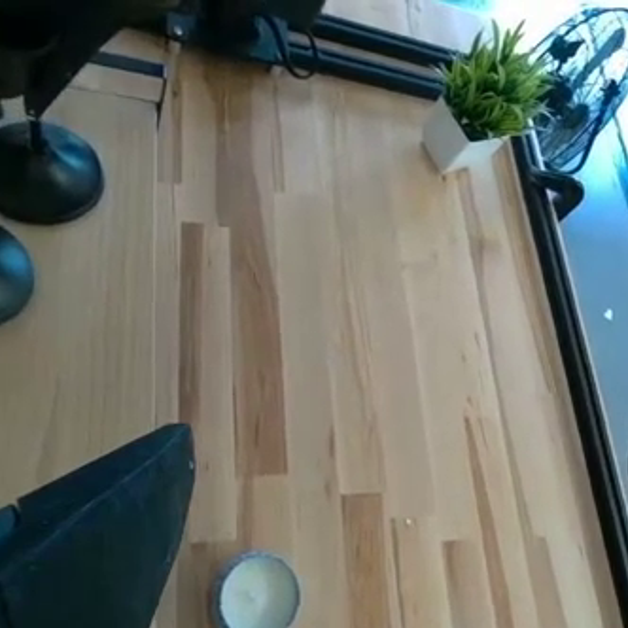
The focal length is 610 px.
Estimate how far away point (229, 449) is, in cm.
49.7
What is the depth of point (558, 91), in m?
1.758
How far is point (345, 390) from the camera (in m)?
0.558
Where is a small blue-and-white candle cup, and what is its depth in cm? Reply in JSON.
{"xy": [256, 594], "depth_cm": 43.8}
